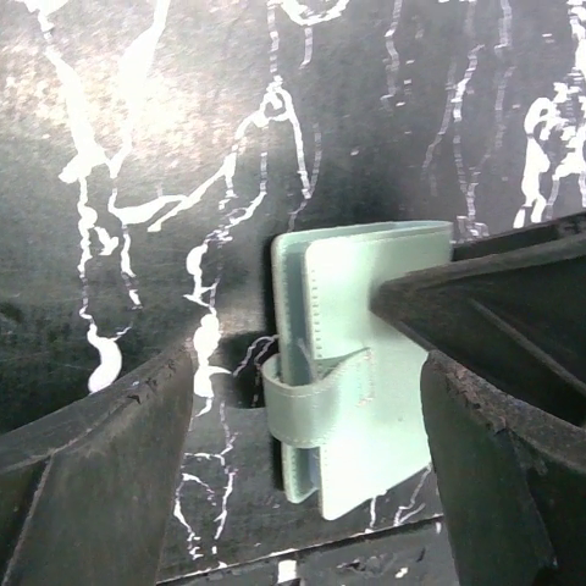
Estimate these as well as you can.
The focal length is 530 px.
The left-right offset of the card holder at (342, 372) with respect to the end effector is 1.3 cm right.
